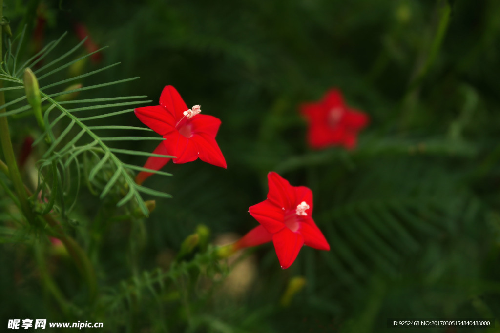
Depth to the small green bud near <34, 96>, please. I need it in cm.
11.9
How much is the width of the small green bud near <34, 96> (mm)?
3
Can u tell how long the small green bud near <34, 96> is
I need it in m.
0.014
